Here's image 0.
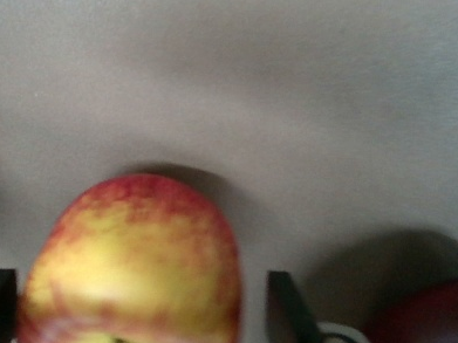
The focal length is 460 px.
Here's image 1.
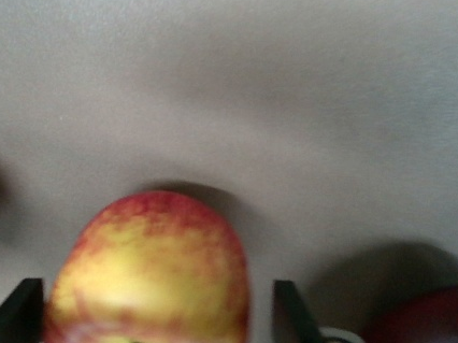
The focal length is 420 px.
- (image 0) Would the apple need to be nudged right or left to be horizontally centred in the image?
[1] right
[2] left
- [1]
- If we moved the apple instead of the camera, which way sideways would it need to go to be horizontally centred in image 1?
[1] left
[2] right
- [2]
